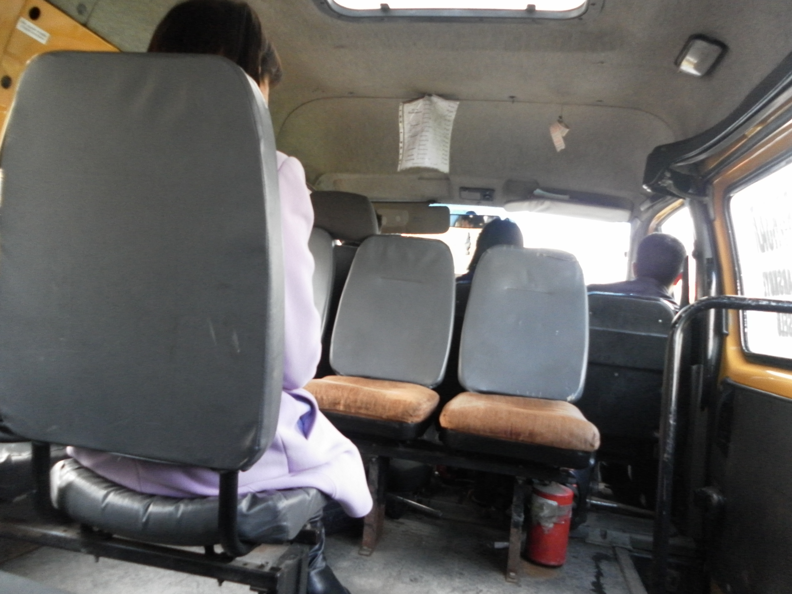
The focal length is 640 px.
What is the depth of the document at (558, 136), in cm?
253.8
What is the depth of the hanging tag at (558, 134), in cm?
253.8
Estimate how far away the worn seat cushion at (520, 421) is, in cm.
176.1
